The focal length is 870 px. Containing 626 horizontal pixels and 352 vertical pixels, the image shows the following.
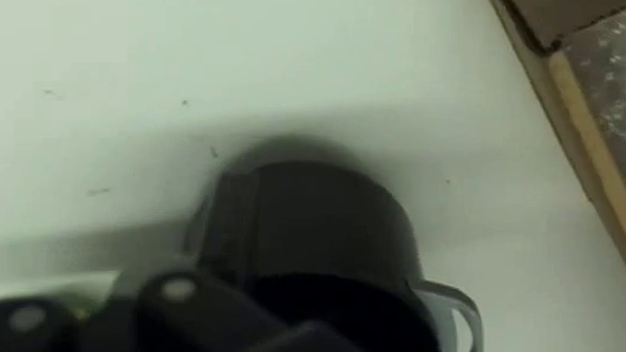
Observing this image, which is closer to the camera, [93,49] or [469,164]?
[93,49]

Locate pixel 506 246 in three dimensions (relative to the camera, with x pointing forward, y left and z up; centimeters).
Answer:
(44.2, -9.8, -3.5)

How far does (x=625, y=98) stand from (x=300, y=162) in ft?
0.510

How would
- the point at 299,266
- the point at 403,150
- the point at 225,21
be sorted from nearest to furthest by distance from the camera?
the point at 299,266 → the point at 225,21 → the point at 403,150

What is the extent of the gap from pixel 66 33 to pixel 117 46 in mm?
22

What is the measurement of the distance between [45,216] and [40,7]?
4.25 inches

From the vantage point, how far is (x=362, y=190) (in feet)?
1.273

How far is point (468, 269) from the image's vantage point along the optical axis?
17.70 inches

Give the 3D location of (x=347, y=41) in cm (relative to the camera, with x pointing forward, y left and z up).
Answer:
(37.8, -1.5, 5.9)

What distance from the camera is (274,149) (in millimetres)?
406

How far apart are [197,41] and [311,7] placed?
0.052 meters

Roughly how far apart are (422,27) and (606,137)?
0.346ft

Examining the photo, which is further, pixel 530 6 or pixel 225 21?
pixel 225 21

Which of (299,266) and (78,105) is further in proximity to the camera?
(78,105)

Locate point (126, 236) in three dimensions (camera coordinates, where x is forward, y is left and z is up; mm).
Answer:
(429, 91, -29)

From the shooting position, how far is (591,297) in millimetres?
464

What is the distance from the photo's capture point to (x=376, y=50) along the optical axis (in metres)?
0.380

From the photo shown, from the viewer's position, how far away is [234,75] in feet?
1.259

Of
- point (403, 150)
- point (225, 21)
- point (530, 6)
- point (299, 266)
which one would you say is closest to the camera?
point (530, 6)

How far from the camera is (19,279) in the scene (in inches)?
17.36

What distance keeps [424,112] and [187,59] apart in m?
0.111

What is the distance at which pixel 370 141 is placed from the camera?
40.6 centimetres

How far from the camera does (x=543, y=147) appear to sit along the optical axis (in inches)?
16.19
